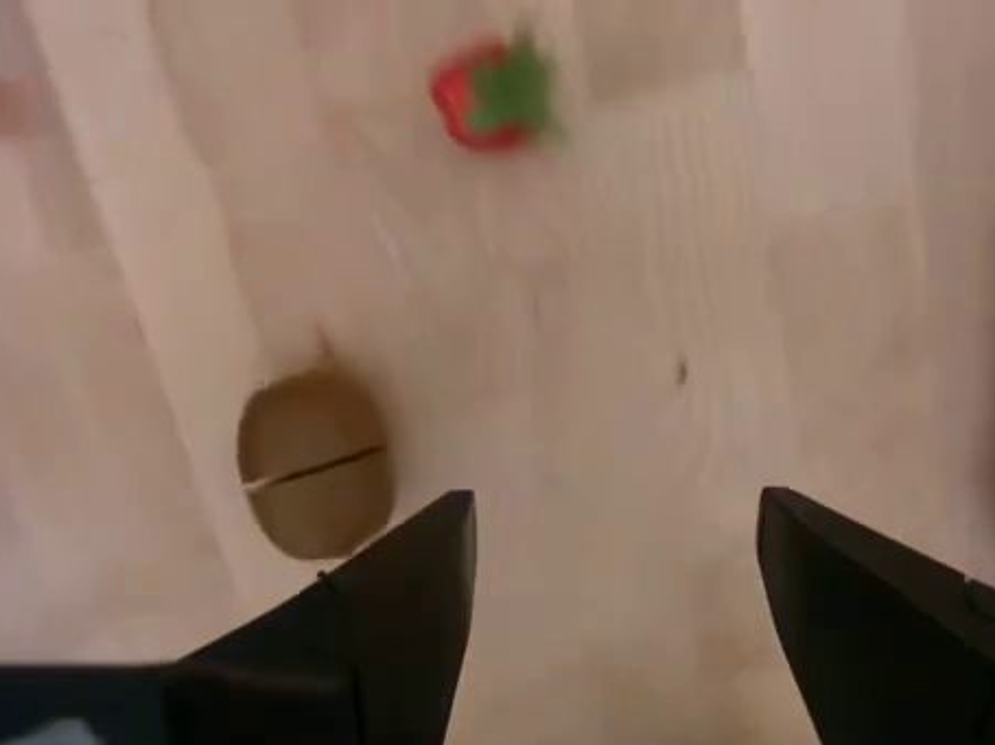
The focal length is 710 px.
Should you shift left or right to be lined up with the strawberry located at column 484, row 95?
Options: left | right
left
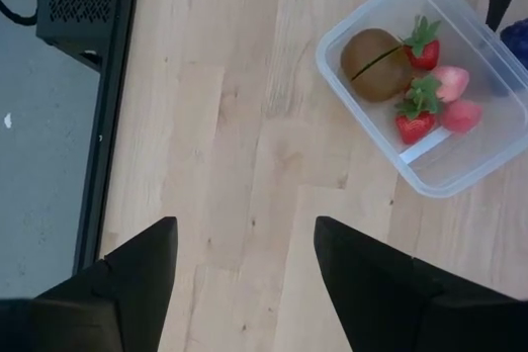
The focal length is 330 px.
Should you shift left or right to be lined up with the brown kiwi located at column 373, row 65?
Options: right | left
right
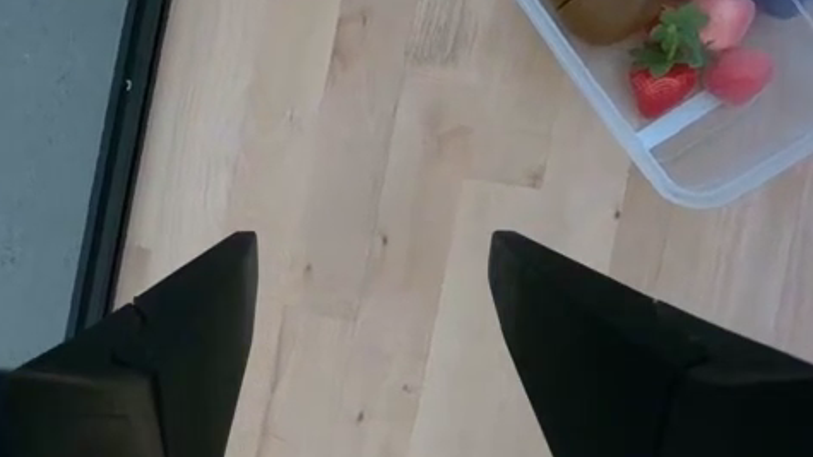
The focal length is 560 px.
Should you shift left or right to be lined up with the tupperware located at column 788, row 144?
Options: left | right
right
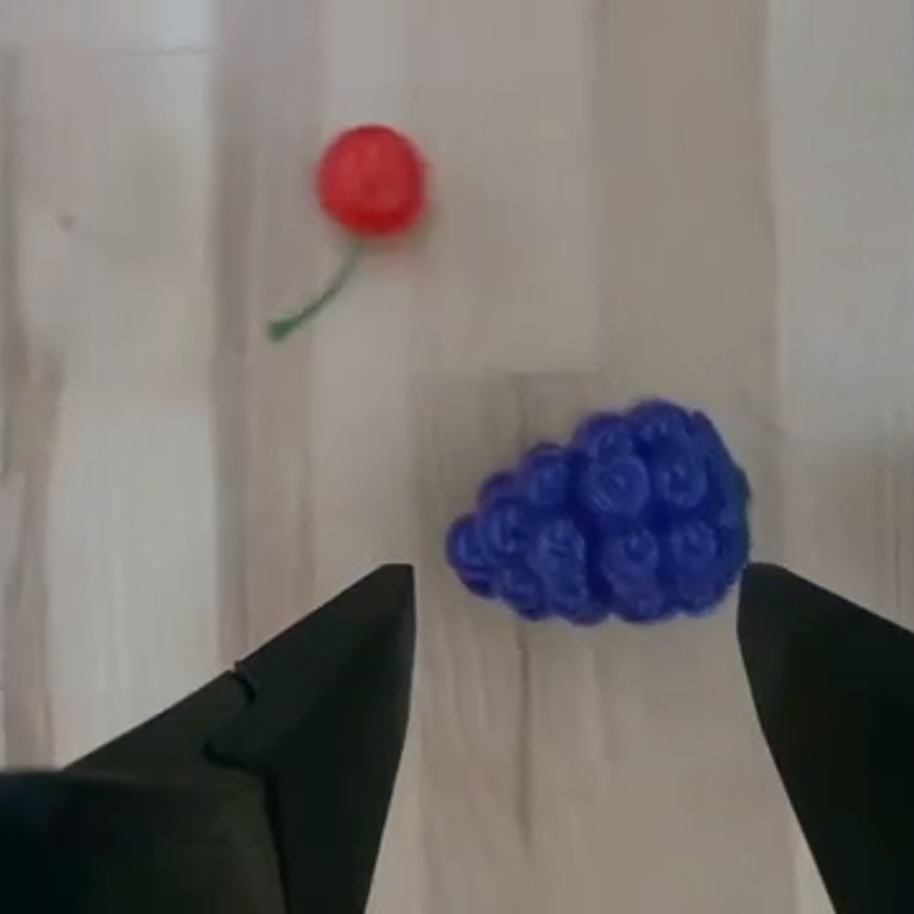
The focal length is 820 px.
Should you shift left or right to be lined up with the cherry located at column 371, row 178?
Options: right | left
left
